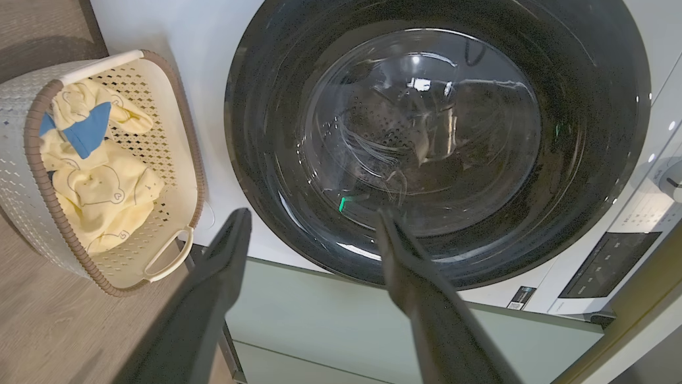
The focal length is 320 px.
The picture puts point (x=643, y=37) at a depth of 12.1 in.
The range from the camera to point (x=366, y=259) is 20.9 in.
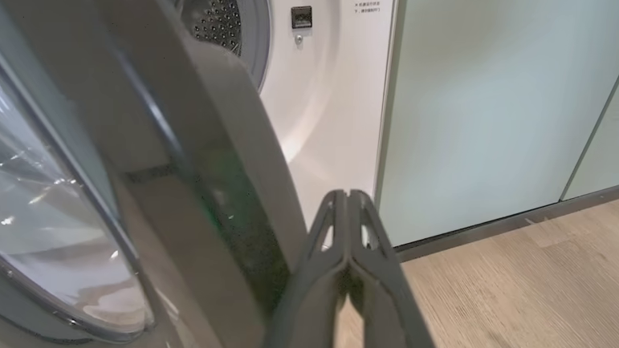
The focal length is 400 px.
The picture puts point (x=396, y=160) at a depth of 20.9 in.
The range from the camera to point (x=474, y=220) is 27.3 in.
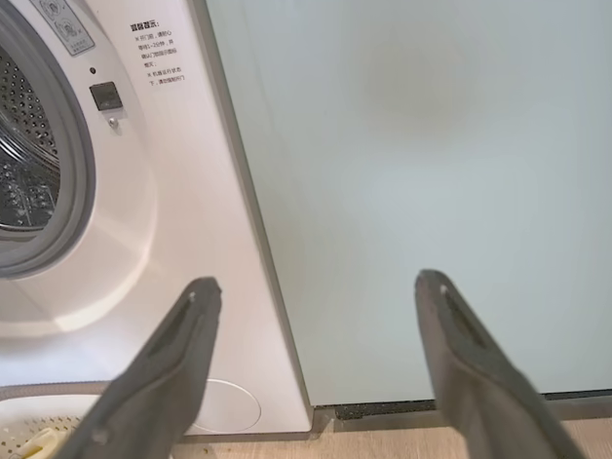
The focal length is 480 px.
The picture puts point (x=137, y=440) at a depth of 2.8 in.
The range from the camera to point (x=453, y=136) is 14.9 in.
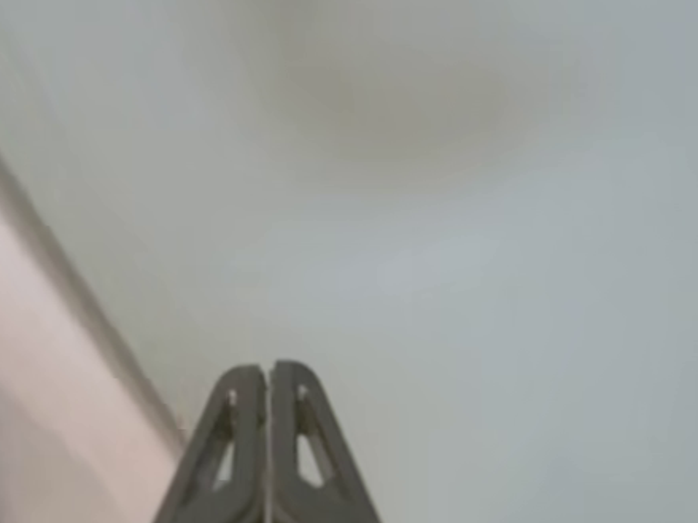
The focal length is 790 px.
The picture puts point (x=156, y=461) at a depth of 14.6 in.
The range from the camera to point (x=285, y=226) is 12.3 in.
